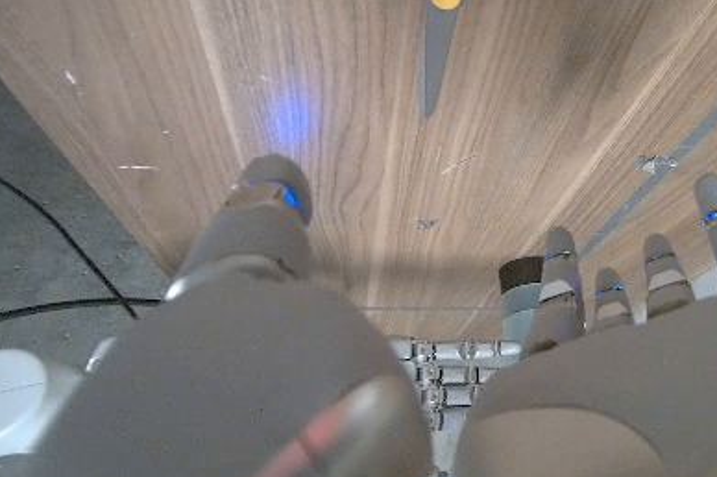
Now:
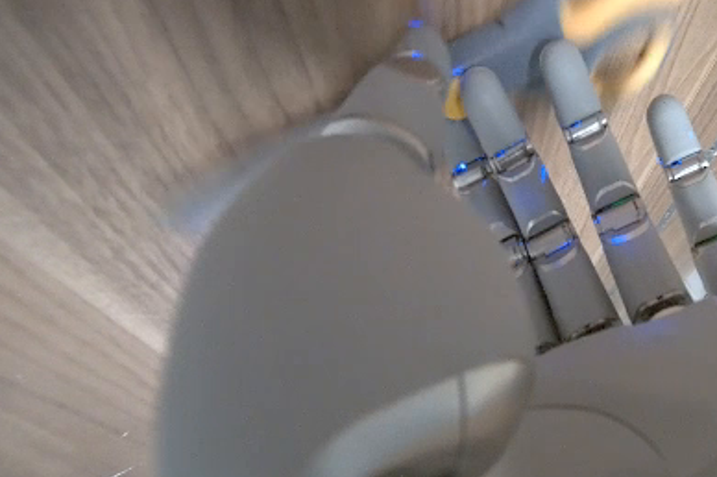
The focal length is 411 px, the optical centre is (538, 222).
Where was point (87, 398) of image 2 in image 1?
[158, 81]
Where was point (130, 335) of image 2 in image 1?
[201, 47]
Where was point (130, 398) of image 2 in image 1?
[181, 101]
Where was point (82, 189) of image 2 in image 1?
out of view
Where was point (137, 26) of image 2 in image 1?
out of view
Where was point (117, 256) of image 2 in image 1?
out of view
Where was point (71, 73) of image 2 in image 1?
out of view
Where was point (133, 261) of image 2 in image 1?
out of view
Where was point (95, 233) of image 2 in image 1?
out of view
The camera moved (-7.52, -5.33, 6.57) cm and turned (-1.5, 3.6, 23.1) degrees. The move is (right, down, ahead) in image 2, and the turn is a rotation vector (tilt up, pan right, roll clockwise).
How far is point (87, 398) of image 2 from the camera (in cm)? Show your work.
In image 1: (158, 81)
Lens distortion: small, but non-square pixels can throw off triangulation
Estimated depth ≈ 17.5 cm
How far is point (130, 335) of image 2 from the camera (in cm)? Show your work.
In image 1: (201, 47)
Lens distortion: small, but non-square pixels can throw off triangulation
Estimated depth ≈ 16.1 cm
